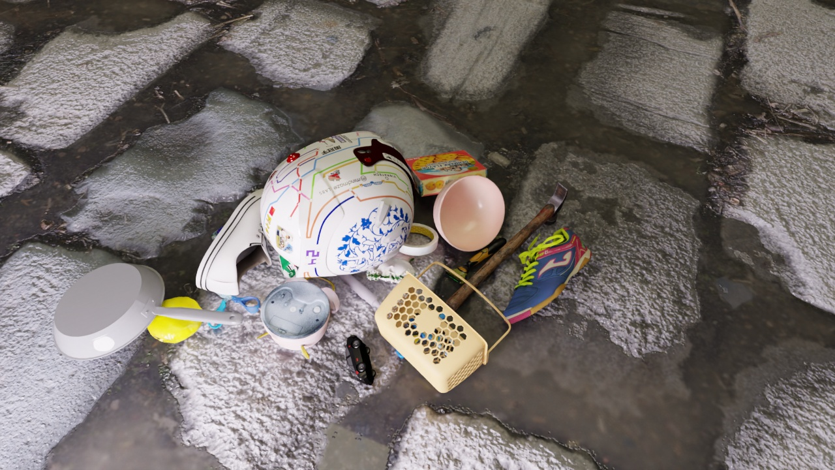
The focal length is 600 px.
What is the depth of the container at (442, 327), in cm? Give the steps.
Edges: (401, 279), (486, 363)
Real size ≈ 20.1 cm
Size in pixels = √((486 − 401)² + (363 − 279)²) = 120 px
Depth = focal length × real size ÷ size in pixels = 600 × 20.1 ÷ 120 = 100.5 cm
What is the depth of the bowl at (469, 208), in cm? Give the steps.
Edges: (469, 175), (469, 251)
Real size ≈ 15.0 cm
Size in pixels = 251 − 175 = 76 px
Depth = focal length × real size ÷ size in pixels = 600 × 15.0 ÷ 76 = 118.4 cm
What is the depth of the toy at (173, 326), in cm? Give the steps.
Edges: (149, 324), (201, 324)
Real size ≈ 9.1 cm
Size in pixels = 201 − 149 = 52 px
Depth = focal length × real size ÷ size in pixels = 600 × 9.1 ÷ 52 = 105.0 cm
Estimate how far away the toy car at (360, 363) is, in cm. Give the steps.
Edges: (353, 335), (365, 384)
Real size ≈ 8.5 cm
Size in pixels = √((365 − 353)² + (384 − 335)²) = 50 px
Depth = focal length × real size ÷ size in pixels = 600 × 8.5 ÷ 50 = 102.0 cm
